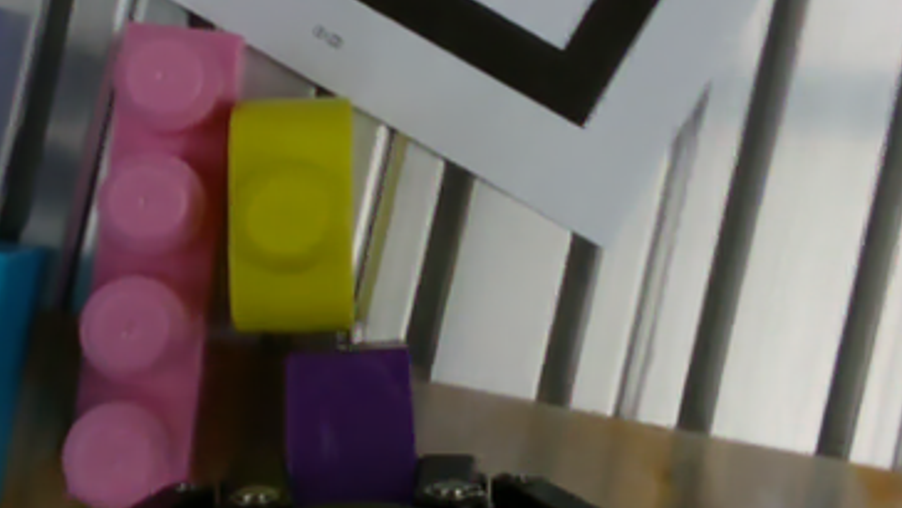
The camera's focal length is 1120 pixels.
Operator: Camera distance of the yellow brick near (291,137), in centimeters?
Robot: 28.0 cm
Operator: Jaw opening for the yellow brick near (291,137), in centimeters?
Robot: 2.9 cm
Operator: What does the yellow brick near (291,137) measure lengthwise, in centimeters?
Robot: 5.8 cm
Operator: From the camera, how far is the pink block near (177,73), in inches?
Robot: 10.9 in
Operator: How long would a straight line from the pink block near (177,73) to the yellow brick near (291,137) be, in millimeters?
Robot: 32 mm
